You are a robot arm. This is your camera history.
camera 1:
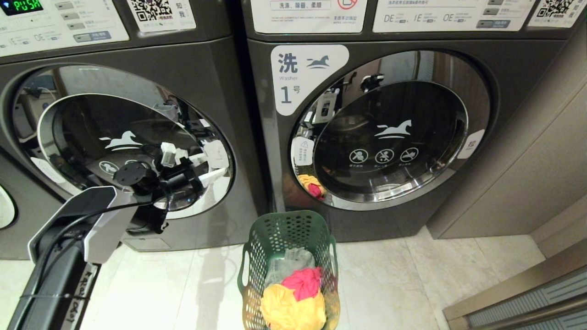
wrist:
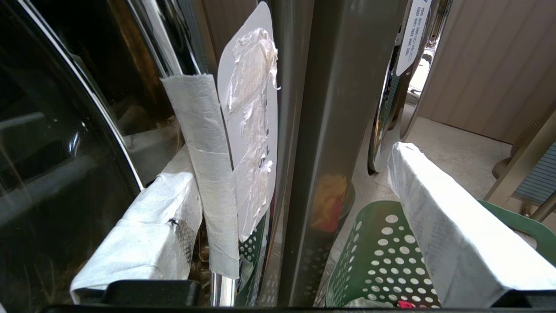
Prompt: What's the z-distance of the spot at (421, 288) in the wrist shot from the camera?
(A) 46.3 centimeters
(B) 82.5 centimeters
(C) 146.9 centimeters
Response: A

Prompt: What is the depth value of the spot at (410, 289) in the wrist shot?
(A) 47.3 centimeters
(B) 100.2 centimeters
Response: A

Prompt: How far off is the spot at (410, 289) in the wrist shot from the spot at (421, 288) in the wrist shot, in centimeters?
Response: 1.8 centimeters

